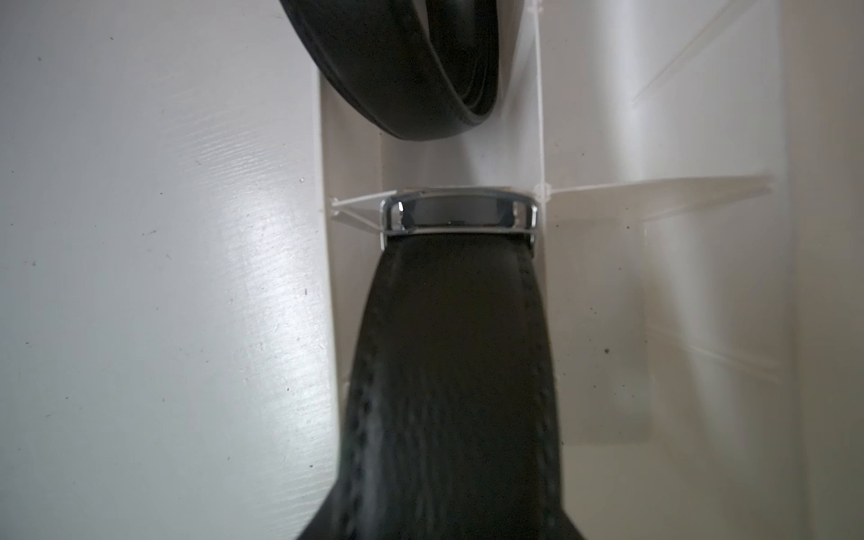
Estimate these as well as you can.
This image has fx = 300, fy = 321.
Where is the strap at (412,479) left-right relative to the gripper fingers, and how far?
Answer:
0.4 cm to the left
